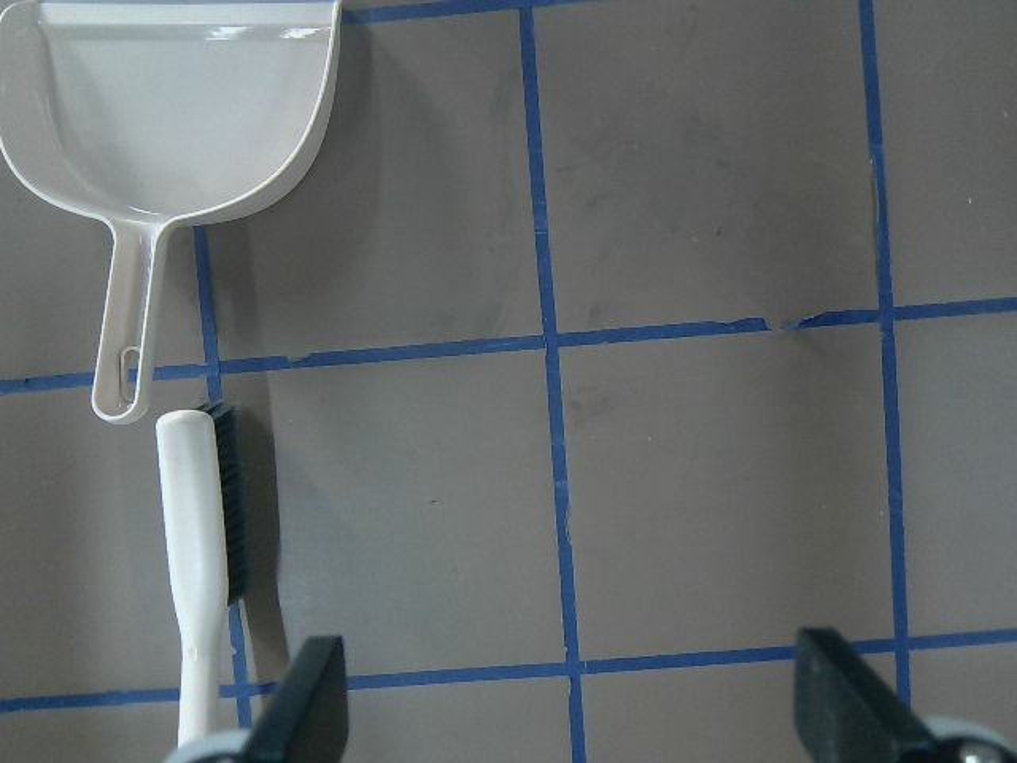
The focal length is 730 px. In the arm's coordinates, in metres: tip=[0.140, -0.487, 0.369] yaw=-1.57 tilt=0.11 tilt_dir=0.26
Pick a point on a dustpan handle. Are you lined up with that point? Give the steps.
Dustpan handle: at (121, 393)
Going straight down, the gripper lands at: (545, 468)
Gap right in the picture ~ -0.265 m
Gap up in the picture ~ 0.059 m
Picture right, in the arm's axes = (cos(yaw), sin(yaw)) = (cos(-1.57), sin(-1.57)) = (0.001, -1.000)
Picture up, in the arm's axes = (-sin(yaw), cos(yaw)) = (1.000, 0.001)
Move = gap right * picture right + gap up * picture up = -0.265 * (0.001, -1.000) + 0.059 * (1.000, 0.001) = (0.059, 0.265) m
New position = tip + move = (0.140, -0.487) + (0.059, 0.265) = (0.199, -0.222) m
Distance to move = sqrt(0.059**2 + 0.265**2) = 0.271 m
Lined up (within 0.02 m)? 0.271 >= 0.02, so no
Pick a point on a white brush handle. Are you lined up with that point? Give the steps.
White brush handle: at (185, 433)
Going straight down, the gripper lands at: (545, 468)
Gap right in the picture ~ -0.234 m
Gap up in the picture ~ 0.033 m
Picture right, in the arm's axes = (cos(yaw), sin(yaw)) = (cos(-1.57), sin(-1.57)) = (0.001, -1.000)
Picture up, in the arm's axes = (-sin(yaw), cos(yaw)) = (1.000, 0.001)
Move = gap right * picture right + gap up * picture up = -0.234 * (0.001, -1.000) + 0.033 * (1.000, 0.001) = (0.033, 0.234) m
New position = tip + move = (0.140, -0.487) + (0.033, 0.234) = (0.173, -0.253) m
Distance to move = sqrt(0.033**2 + 0.234**2) = 0.236 m
Lined up (within 0.02 m)? 0.236 >= 0.02, so no
